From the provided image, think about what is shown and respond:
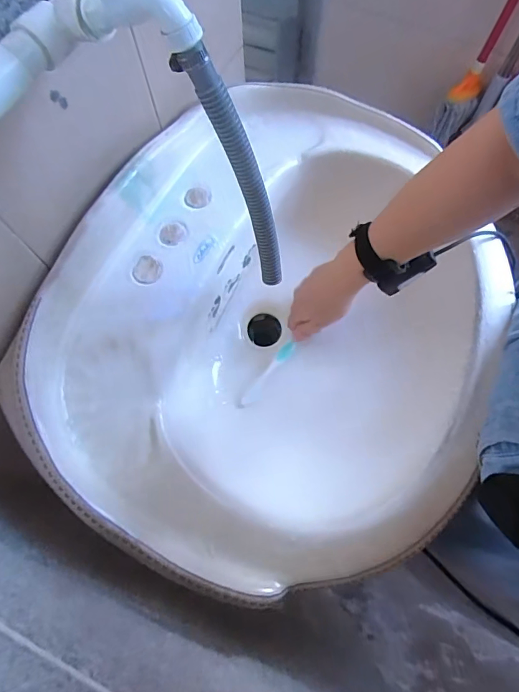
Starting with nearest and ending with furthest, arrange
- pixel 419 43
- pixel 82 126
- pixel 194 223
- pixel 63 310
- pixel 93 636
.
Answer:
1. pixel 93 636
2. pixel 82 126
3. pixel 63 310
4. pixel 194 223
5. pixel 419 43

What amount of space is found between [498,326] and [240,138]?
1.128 ft

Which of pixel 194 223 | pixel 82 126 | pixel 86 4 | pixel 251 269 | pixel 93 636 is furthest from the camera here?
pixel 251 269

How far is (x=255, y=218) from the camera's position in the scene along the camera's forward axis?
1.203 feet

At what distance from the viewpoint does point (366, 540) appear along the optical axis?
0.40 meters

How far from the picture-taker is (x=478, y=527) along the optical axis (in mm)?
410

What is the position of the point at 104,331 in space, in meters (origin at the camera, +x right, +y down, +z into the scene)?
(-0.150, -0.018, 0.428)

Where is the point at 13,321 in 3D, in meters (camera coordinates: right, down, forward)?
(-0.226, -0.027, 0.408)

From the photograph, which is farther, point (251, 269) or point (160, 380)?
point (251, 269)

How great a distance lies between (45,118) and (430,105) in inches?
43.02

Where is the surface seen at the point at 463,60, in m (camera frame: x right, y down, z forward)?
(0.525, -0.737, 0.996)

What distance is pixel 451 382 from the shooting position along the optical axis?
1.673 feet

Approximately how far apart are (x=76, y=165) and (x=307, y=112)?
0.29 m

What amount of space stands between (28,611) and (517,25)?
4.090 feet

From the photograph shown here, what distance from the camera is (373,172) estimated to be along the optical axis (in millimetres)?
551

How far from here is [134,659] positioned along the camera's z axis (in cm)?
30.1

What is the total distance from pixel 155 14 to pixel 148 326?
0.878ft

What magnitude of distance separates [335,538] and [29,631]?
234mm

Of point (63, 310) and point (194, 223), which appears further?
point (194, 223)

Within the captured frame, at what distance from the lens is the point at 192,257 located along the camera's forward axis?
45.8cm

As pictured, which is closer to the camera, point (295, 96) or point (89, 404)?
point (89, 404)

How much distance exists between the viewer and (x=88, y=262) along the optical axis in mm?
415

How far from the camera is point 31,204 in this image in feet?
1.19
